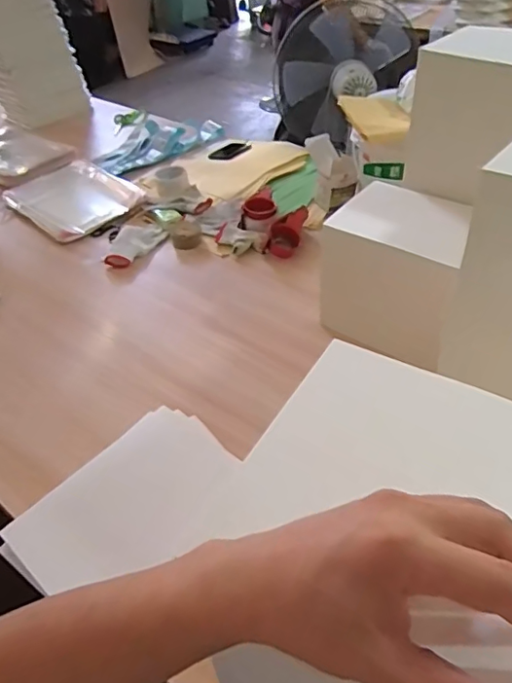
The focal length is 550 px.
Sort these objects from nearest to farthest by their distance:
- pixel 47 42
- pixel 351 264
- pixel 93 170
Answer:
pixel 351 264
pixel 93 170
pixel 47 42

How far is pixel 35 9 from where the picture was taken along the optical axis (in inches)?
64.06

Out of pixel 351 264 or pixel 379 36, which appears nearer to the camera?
pixel 351 264

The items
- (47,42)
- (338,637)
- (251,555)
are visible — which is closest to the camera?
(338,637)

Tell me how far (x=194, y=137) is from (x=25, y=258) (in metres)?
0.668

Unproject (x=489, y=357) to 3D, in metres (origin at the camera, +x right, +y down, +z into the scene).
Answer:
(0.252, 0.015, 0.603)

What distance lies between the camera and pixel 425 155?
0.925 m

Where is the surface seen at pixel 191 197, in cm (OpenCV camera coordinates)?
(-16.5, -36.9, 137.3)

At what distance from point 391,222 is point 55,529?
0.706 meters

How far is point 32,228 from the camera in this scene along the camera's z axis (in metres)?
1.333

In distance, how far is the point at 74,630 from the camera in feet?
0.919

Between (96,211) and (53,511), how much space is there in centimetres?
79.3

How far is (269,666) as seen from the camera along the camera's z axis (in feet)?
2.445

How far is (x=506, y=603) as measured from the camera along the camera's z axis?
0.749ft

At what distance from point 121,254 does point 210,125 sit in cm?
70.8

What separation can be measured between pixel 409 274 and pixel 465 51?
363mm

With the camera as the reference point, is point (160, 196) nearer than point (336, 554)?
No

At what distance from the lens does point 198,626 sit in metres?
0.274

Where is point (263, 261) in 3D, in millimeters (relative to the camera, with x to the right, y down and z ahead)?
(16, -183, 1210)

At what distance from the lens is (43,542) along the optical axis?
2.548 ft

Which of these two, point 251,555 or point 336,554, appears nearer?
point 336,554

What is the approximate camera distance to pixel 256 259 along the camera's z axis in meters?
1.216

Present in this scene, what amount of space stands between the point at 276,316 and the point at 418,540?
2.907ft
